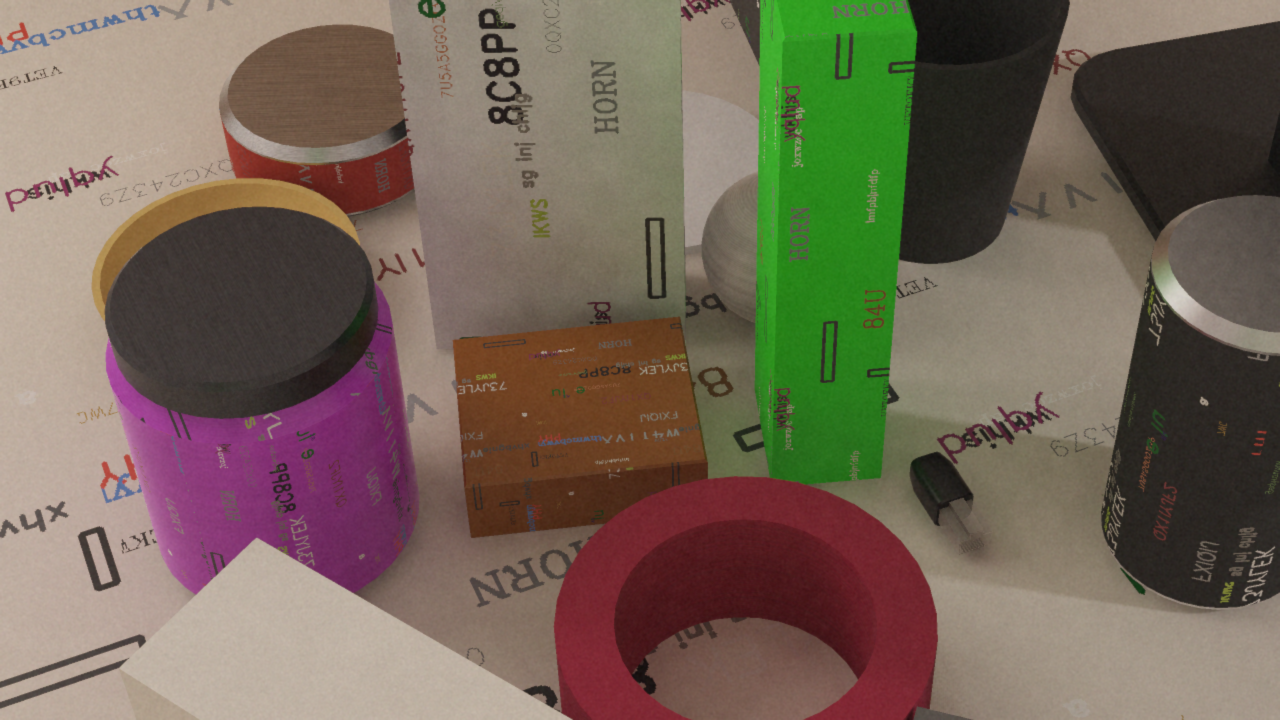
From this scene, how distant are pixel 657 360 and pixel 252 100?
20.6 centimetres

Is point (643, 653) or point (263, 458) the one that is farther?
point (643, 653)

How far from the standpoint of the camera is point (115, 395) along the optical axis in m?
0.626

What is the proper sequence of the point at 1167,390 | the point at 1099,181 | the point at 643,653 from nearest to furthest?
the point at 1167,390 < the point at 643,653 < the point at 1099,181

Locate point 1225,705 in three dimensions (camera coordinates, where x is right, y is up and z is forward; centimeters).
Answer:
(17.8, -10.5, 63.9)

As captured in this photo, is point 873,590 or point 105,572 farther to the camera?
point 105,572

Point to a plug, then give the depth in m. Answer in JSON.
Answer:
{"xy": [949, 502], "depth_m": 0.683}

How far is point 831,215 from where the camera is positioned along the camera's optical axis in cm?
62.0

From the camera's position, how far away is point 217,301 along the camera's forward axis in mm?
622

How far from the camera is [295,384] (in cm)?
60.4

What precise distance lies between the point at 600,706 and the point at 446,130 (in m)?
0.204

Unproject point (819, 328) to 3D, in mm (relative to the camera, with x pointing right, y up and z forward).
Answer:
(56, 10, 653)

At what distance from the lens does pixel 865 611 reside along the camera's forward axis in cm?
62.2

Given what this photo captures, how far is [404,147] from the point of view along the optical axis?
31.31 inches

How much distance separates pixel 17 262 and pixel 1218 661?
458mm

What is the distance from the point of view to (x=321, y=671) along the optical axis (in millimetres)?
569

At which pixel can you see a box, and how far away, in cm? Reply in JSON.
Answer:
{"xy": [574, 423], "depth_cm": 69.2}

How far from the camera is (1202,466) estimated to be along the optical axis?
0.617 metres

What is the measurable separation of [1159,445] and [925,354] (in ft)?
0.447
